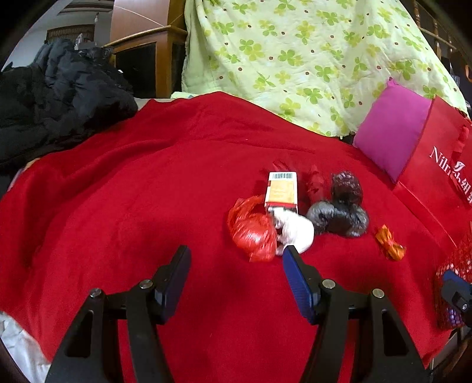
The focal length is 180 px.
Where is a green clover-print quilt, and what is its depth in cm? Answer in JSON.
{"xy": [294, 59], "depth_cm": 66.4}
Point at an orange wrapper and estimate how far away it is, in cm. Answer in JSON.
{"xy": [388, 242], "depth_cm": 22.2}
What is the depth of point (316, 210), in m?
0.236
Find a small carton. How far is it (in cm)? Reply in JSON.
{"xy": [281, 190], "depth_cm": 26.7}
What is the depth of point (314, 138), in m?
0.573
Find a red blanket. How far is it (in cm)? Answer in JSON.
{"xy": [133, 191], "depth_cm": 29.7}
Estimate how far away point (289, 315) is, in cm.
17.0
